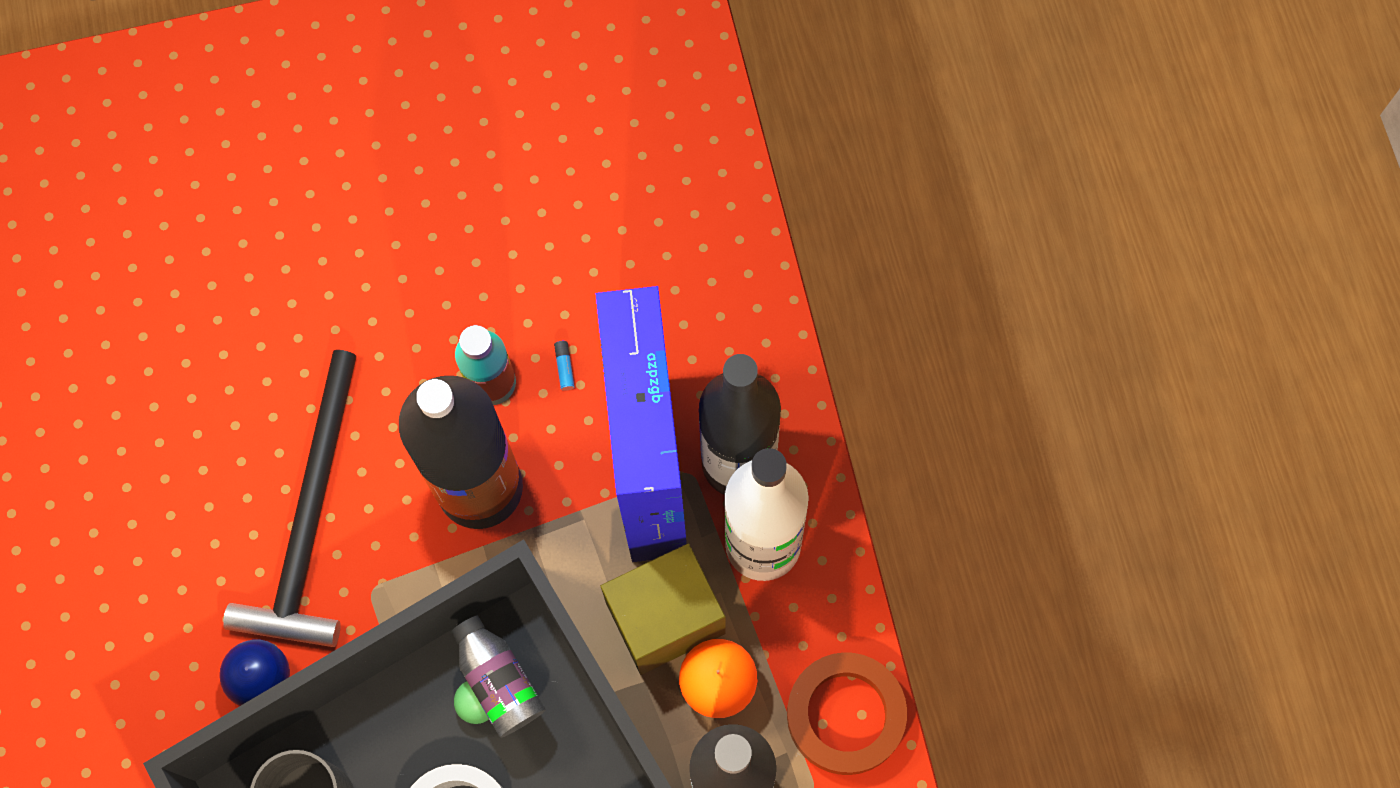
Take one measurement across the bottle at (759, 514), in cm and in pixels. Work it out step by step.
Real span ≈ 7.2 cm
Opposite edges: (725, 514), (805, 514)
Span in pixels = 805 - 725 = 80 px
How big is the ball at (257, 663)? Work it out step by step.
Real span ≈ 6.4 cm
Opposite edges: (221, 685), (280, 650)
Span in pixels = √((280 - 221)² + (685 - 650)²) = 69 px
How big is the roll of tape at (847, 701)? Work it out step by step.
Real span ≈ 11.5 cm
Opposite edges: (847, 653), (847, 774)
Span in pixels = 774 - 653 = 121 px
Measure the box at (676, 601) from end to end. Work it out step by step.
Real span ≈ 9.4 cm
Opposite edges: (619, 630), (709, 586)
Span in pixels = √((709 - 619)² + (630 - 586)²) = 100 px
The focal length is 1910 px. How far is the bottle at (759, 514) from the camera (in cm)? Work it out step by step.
Distance from the camera = focal length · real span / span in pixels = 1910 · 7.2 / 80 = 171.9 cm
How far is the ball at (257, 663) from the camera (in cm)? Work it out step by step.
Distance from the camera = focal length · real span / span in pixels = 1910 · 6.4 / 69 = 177.2 cm
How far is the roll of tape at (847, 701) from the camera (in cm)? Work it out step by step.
Distance from the camera = focal length · real span / span in pixels = 1910 · 11.5 / 121 = 181.5 cm
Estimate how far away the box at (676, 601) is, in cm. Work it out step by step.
Distance from the camera = focal length · real span / span in pixels = 1910 · 9.4 / 100 = 179.5 cm
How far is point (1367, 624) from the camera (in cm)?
273.9
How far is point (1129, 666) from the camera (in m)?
2.727
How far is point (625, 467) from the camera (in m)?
1.655
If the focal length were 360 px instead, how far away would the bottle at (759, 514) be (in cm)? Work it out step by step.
Distance from the camera = focal length · real span / span in pixels = 360 · 7.2 / 80 = 32.4 cm
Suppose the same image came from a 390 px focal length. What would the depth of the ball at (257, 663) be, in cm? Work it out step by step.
Distance from the camera = focal length · real span / span in pixels = 390 · 6.4 / 69 = 36.2 cm
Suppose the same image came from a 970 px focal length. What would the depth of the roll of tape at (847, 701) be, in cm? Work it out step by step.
Distance from the camera = focal length · real span / span in pixels = 970 · 11.5 / 121 = 92.2 cm
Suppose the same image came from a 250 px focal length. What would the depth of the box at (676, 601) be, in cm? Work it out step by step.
Distance from the camera = focal length · real span / span in pixels = 250 · 9.4 / 100 = 23.5 cm
